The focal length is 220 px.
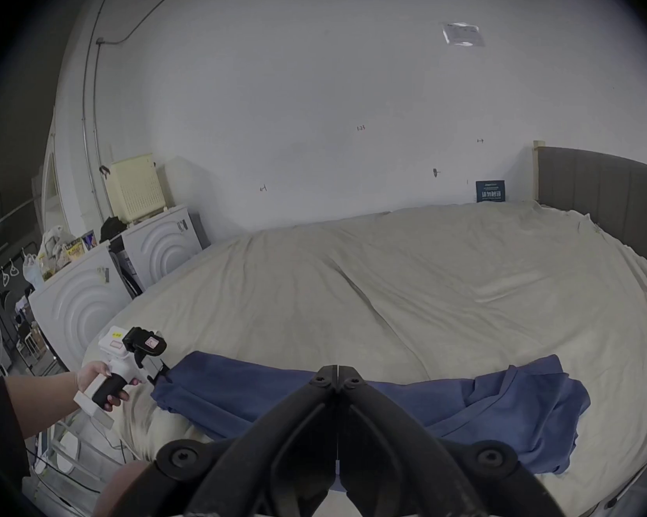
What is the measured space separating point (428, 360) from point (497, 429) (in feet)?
0.505

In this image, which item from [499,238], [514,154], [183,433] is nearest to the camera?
[183,433]

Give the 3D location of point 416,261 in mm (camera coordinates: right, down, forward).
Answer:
(238, 6, 536)

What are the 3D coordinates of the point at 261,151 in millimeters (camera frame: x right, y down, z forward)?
(-372, -632, 1186)

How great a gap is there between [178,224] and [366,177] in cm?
121.8

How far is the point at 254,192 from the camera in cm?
131.5

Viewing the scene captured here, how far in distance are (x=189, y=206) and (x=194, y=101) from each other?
0.793 meters

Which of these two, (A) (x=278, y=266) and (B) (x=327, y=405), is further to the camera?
(A) (x=278, y=266)

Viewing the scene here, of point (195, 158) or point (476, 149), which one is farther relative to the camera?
point (195, 158)

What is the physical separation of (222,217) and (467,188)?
1.543 meters

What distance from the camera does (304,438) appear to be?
6.1 cm

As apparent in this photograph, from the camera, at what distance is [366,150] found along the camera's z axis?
103.8 centimetres

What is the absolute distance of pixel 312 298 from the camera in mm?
505

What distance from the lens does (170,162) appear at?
4.544 feet

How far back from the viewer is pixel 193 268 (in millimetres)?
977

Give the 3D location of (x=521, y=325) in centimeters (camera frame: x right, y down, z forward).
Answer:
(33.2, 10.9, 26.0)

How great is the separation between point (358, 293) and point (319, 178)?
34.26 inches

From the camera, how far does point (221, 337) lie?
44.3cm

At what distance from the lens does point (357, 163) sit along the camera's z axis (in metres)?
1.080

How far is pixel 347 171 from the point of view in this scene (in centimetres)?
111.2

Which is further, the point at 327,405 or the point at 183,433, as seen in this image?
the point at 183,433

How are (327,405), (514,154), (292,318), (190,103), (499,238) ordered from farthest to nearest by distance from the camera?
(190,103), (514,154), (499,238), (292,318), (327,405)

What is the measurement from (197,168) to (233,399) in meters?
1.579
